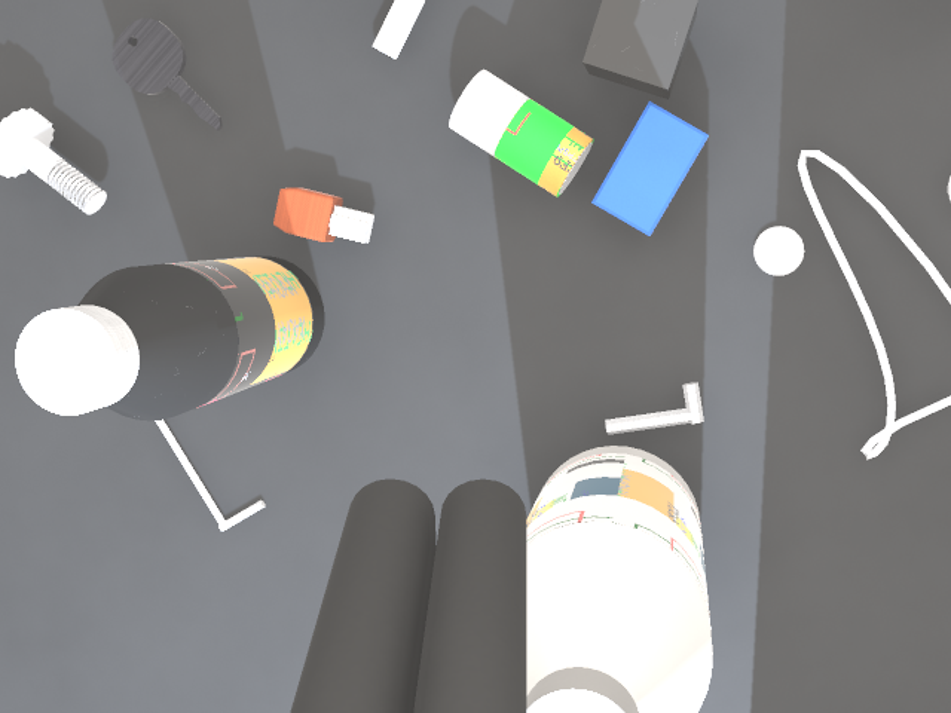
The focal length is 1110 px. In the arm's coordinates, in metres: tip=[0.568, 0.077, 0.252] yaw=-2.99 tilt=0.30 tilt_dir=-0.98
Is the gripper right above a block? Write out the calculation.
Block: at (650, 168)
Going straight down, the gripper lands at: (601, 320)
Offset right in the image ≈ 0.018 m
Offset up in the image ≈ 0.059 m
Image right, in the arm's axes = (cos(yaw), sin(yaw)) = (cos(-2.99), sin(-2.99)) = (-0.989, -0.151)
Image up, in the arm's axes = (-sin(yaw), cos(yaw)) = (0.151, -0.989)
Move = offset right * image right + offset up * image up = 0.018 * (-0.989, -0.151) + 0.059 * (0.151, -0.989) = (-0.009, -0.061) m
Target = tip + move = (0.568, 0.077) + (-0.009, -0.061) = (0.559, 0.016) m
Distance to move = sqrt((-0.009)^2 + (-0.061)^2) = 0.062 m
Lined up (within 0.02 m)? 0.062 >= 0.02, so no
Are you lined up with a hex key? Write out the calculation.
Hex key: at (661, 418)
Going straight down, the gripper lands at: (601, 320)
Offset right in the image ≈ 0.025 m
Offset up in the image ≈ -0.038 m
Image right, in the arm's axes = (cos(yaw), sin(yaw)) = (cos(-2.99), sin(-2.99)) = (-0.989, -0.151)
Image up, in the arm's axes = (-sin(yaw), cos(yaw)) = (0.151, -0.989)
Move = offset right * image right + offset up * image up = 0.025 * (-0.989, -0.151) + (-0.038) * (0.151, -0.989) = (-0.030, 0.034) m
Target = tip + move = (0.568, 0.077) + (-0.030, 0.034) = (0.538, 0.111) m
Distance to move = sqrt((-0.030)^2 + 0.034^2) = 0.045 m
Lined up (within 0.02 m)? 0.045 >= 0.02, so no
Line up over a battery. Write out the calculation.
Battery: at (520, 132)
Going straight down, the gripper lands at: (601, 320)
Offset right in the image ≈ -0.030 m
Offset up in the image ≈ 0.071 m
Image right, in the arm's axes = (cos(yaw), sin(yaw)) = (cos(-2.99), sin(-2.99)) = (-0.989, -0.151)
Image up, in the arm's axes = (-sin(yaw), cos(yaw)) = (0.151, -0.989)
Move = offset right * image right + offset up * image up = -0.030 * (-0.989, -0.151) + 0.071 * (0.151, -0.989) = (0.040, -0.066) m
Target = tip + move = (0.568, 0.077) + (0.040, -0.066) = (0.608, 0.011) m
Distance to move = sqrt(0.040^2 + (-0.066)^2) = 0.077 m
Already lined up (within 0.02 m)? 0.077 >= 0.02, so no
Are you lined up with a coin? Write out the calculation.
Coin: at (779, 250)
Going straight down, the gripper lands at: (601, 320)
Offset right in the image ≈ 0.069 m
Offset up in the image ≈ 0.029 m
Image right, in the arm's axes = (cos(yaw), sin(yaw)) = (cos(-2.99), sin(-2.99)) = (-0.989, -0.151)
Image up, in the arm's axes = (-sin(yaw), cos(yaw)) = (0.151, -0.989)
Move = offset right * image right + offset up * image up = 0.069 * (-0.989, -0.151) + 0.029 * (0.151, -0.989) = (-0.064, -0.039) m
Target = tip + move = (0.568, 0.077) + (-0.064, -0.039) = (0.504, 0.038) m
Distance to move = sqrt((-0.064)^2 + (-0.039)^2) = 0.075 m
Lined up (within 0.02 m)? 0.075 >= 0.02, so no
